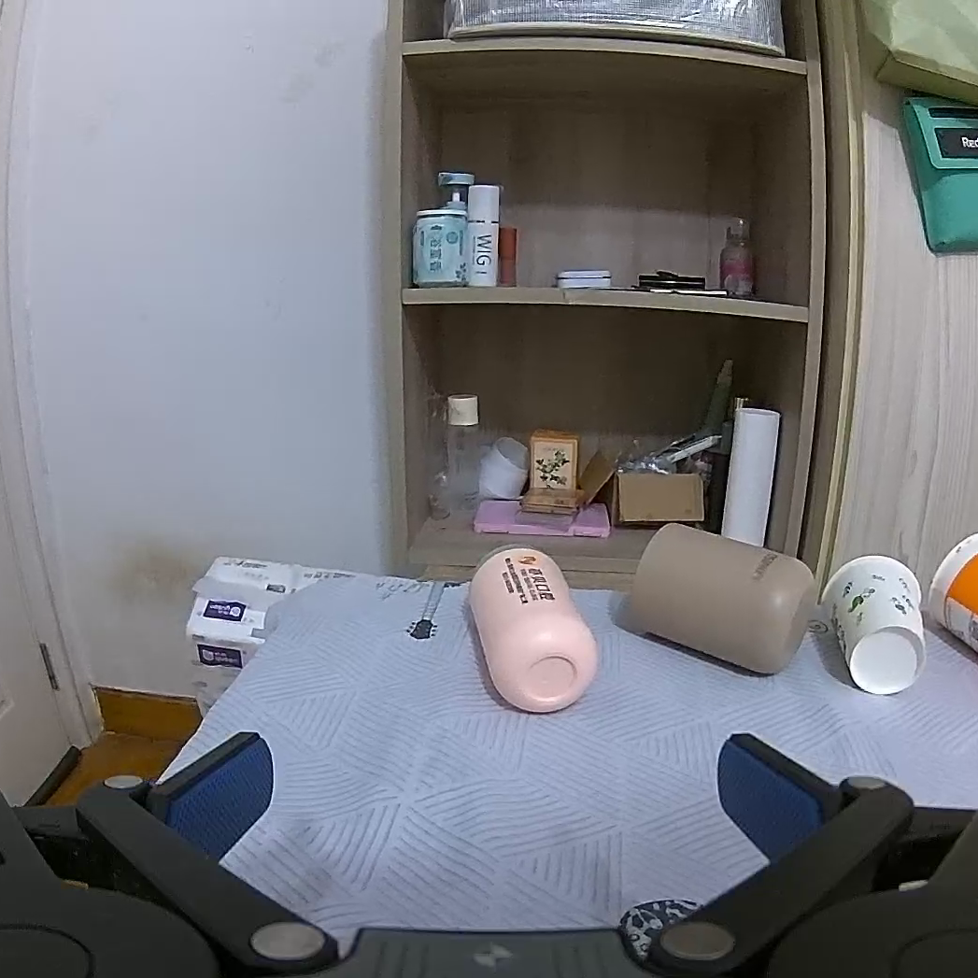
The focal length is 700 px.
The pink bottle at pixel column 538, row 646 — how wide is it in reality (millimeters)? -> Maybe 56 millimeters.
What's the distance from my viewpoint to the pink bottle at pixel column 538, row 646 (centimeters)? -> Around 36.3 centimeters.
